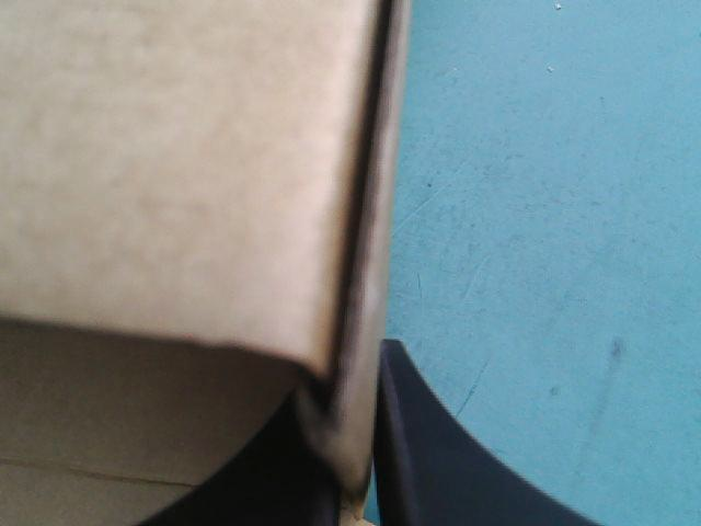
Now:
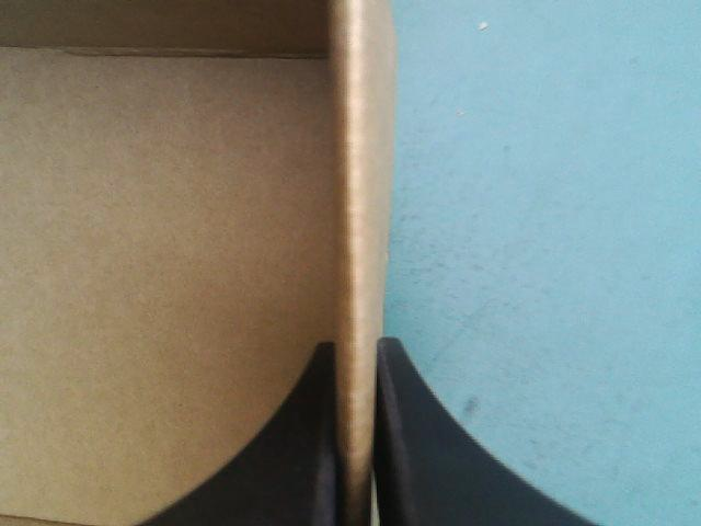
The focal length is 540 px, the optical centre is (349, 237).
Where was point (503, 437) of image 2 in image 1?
[662, 386]
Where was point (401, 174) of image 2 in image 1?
[503, 118]
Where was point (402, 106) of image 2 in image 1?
[496, 62]
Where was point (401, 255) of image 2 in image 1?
[513, 192]
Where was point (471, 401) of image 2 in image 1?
[617, 344]
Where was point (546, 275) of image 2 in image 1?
[669, 212]
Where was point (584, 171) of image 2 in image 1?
[683, 119]
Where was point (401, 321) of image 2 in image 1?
[522, 257]
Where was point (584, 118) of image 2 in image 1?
[671, 76]
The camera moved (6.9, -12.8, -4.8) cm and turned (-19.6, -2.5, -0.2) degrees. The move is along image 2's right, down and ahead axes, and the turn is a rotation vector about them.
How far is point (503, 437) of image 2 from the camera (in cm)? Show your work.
In image 1: (662, 386)
Lens distortion: small
With the camera's turn undone = (662, 386) rotated by (19.6, 2.5, 0.2) degrees = (683, 200)
Disparity in y = 200 − 437 = -237 px
Pixels from centre = 200 − 237 = -37 px
Depth = (focal length × move down − pixels from centre × move ahead) ÷ disparity = (540 × (-12.8) − (-37) × (-4.8)) ÷ (-237) = (-6912 − 177.6) ÷ (-237) = -7089.6 ÷ (-237) = 29.9 cm
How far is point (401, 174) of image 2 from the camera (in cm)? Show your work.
In image 1: (503, 118)
Lens distortion: small
With the camera's turn undone = (503, 118) rotated by (19.6, 2.5, 0.2) degrees = (556, -104)
Disparity in y = -104 − 174 = -278 px
Pixels from centre = -104 − 237 = -341 px
Depth = (focal length × move down − pixels from centre × move ahead) ÷ disparity = (540 × (-12.8) − (-341) × (-4.8)) ÷ (-278) = (-6912 − 1636.8) ÷ (-278) = -8548.8 ÷ (-278) = 30.8 cm
